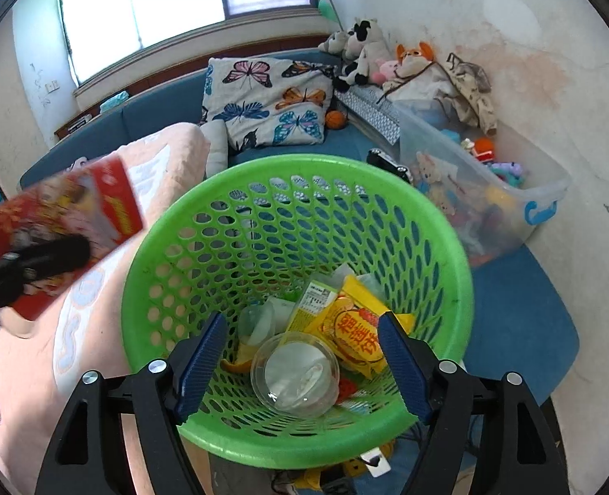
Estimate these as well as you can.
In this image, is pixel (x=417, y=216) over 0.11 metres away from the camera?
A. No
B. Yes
B
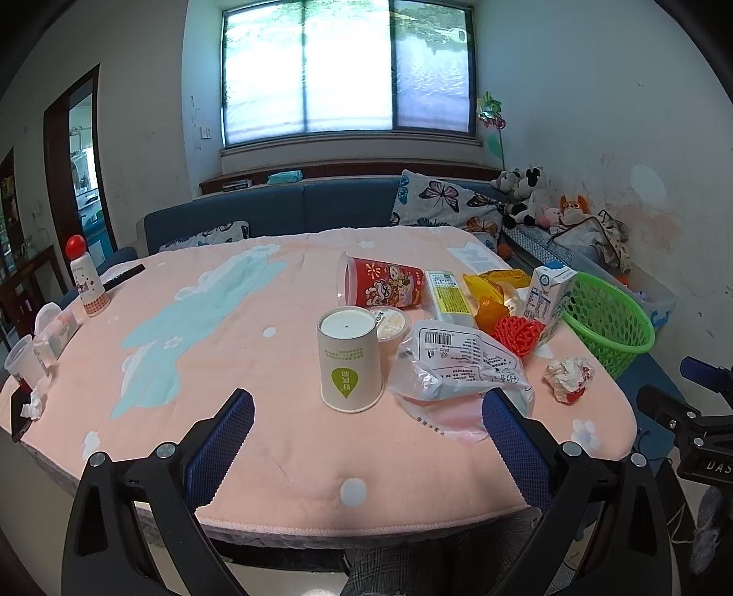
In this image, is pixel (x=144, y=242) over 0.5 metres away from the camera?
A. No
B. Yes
B
